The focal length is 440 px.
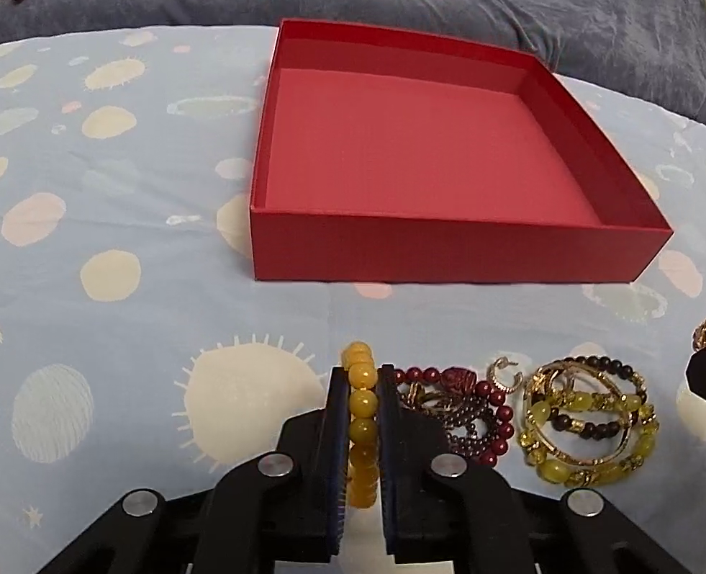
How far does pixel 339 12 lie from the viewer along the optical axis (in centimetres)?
73.8

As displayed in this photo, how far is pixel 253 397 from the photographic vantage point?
181mm

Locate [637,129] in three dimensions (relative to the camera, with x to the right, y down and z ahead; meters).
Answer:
(0.326, -0.175, 0.407)

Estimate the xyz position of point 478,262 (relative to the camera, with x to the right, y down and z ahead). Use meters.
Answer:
(0.063, -0.012, 0.219)

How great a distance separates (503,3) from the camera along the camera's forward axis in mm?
795

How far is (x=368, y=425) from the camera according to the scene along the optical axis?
0.113 m

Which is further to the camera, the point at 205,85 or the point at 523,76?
the point at 523,76

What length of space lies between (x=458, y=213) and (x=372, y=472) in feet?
0.617

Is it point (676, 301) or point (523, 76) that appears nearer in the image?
point (676, 301)

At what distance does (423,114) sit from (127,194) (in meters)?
0.233

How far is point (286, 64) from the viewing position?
351 millimetres

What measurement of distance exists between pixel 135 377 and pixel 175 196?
0.383 ft

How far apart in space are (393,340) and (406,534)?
0.146 metres

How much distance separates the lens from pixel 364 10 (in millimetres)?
741

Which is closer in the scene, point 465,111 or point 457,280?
point 457,280

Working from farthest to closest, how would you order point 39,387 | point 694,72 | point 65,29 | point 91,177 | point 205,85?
point 694,72 → point 65,29 → point 205,85 → point 91,177 → point 39,387

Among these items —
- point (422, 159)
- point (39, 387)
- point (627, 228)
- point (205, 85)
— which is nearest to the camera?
point (39, 387)

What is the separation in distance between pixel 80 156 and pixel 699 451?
0.435m

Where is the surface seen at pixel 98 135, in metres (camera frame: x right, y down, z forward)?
(-0.189, -0.109, 0.274)

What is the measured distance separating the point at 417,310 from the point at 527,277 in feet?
0.223

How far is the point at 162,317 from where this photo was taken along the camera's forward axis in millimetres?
197

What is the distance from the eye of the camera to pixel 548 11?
0.809 metres

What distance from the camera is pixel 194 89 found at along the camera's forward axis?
0.323 metres
